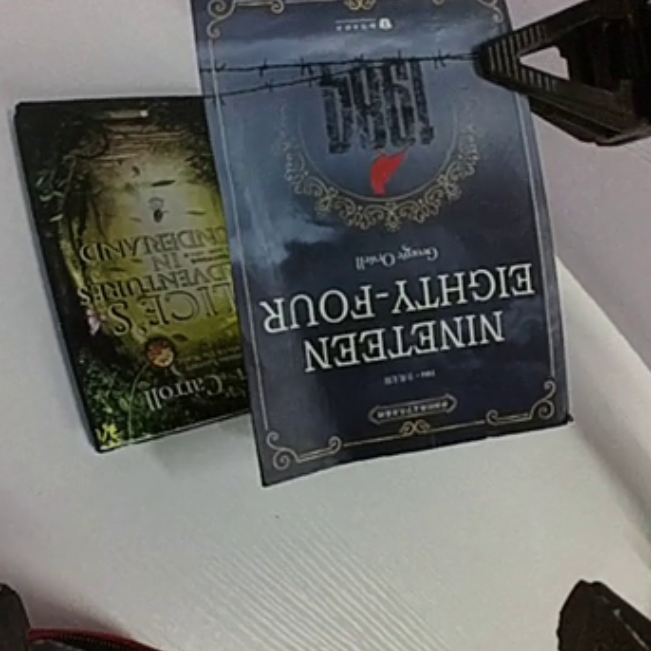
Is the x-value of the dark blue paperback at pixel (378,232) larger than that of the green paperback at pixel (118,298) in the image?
yes
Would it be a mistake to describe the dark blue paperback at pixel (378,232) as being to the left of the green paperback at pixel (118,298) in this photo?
yes
